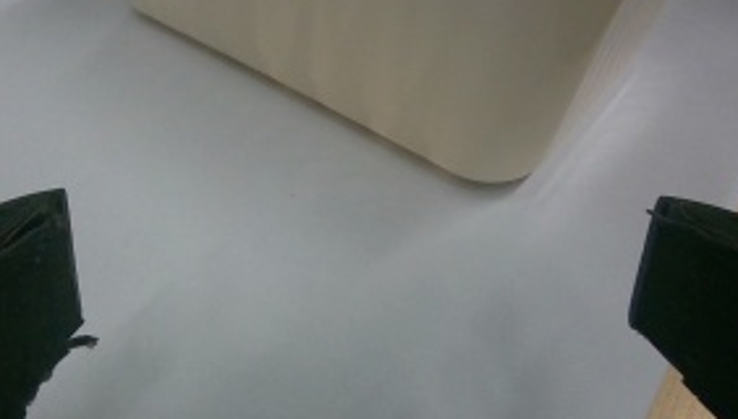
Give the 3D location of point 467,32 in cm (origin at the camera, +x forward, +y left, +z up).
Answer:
(15.9, -2.6, 4.9)

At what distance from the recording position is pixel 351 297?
17.4cm

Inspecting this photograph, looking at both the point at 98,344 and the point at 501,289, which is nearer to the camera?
the point at 98,344

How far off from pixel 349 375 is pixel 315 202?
65 millimetres

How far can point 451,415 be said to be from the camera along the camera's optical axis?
0.502 ft

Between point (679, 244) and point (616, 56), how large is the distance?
0.13 m

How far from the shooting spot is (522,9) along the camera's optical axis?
0.14 metres

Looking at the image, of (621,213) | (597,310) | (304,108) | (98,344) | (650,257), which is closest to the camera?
(650,257)

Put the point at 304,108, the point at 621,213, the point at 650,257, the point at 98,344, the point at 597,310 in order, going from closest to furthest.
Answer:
the point at 650,257 < the point at 98,344 < the point at 597,310 < the point at 621,213 < the point at 304,108

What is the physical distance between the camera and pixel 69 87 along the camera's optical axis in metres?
0.23

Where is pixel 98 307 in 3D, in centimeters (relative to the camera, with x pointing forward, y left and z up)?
(16.4, 8.2, -3.0)

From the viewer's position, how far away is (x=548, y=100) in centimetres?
16.9

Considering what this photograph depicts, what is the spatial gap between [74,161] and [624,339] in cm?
19.4

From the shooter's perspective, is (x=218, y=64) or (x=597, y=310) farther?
(x=218, y=64)

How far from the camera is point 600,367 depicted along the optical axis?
166 millimetres

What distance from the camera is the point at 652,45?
279mm

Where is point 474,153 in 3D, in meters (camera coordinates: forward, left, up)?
(0.193, -0.034, 0.019)

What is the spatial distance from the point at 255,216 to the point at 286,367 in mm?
57

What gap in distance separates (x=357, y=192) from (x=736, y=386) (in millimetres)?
137

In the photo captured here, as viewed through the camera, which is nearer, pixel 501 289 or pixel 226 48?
pixel 501 289

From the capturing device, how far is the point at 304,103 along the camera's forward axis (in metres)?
0.23

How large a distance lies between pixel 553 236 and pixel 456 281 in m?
0.04

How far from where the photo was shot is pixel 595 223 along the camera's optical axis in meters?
0.20
